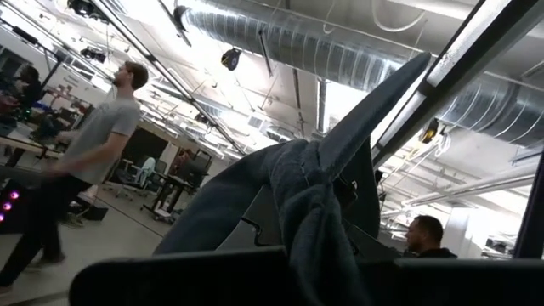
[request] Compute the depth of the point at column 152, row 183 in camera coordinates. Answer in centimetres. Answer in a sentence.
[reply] The camera sees the point at column 152, row 183 at a depth of 546 cm.
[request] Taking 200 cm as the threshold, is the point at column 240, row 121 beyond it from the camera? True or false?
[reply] True.
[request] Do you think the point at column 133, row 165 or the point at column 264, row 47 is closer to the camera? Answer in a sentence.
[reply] Weighing the point at column 133, row 165 against the point at column 264, row 47 for camera distance, the nearer is the point at column 264, row 47.
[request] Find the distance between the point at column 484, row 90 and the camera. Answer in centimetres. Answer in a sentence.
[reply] From the lens, the point at column 484, row 90 is about 205 cm away.
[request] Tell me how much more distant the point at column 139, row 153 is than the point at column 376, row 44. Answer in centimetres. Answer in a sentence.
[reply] The camera's distance to the point at column 139, row 153 is greater than its distance to the point at column 376, row 44 by 302 cm.
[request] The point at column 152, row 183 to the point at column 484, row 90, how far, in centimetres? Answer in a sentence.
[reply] Measured point to point, the point at column 152, row 183 and the point at column 484, row 90 are 536 cm apart.
